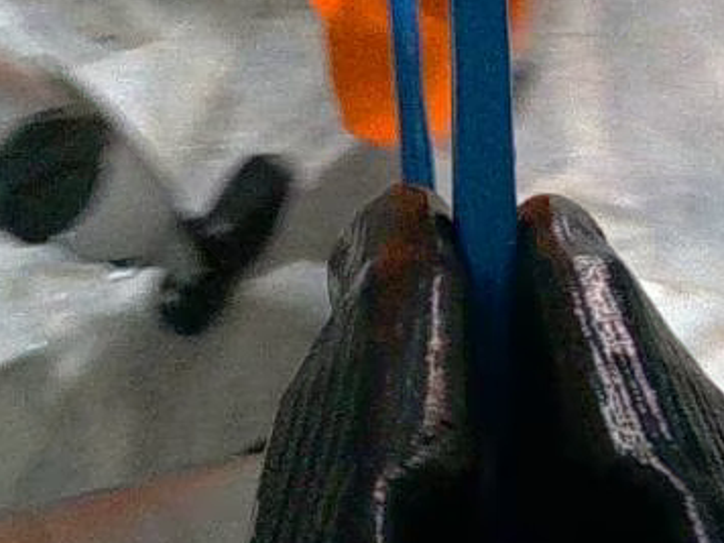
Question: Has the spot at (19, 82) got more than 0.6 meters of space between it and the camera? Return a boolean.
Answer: False

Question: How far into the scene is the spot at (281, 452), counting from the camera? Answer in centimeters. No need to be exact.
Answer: 6 centimeters, roughly.

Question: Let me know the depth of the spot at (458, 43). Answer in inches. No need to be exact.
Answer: Maybe 3 inches.

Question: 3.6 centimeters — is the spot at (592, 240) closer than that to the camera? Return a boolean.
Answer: False

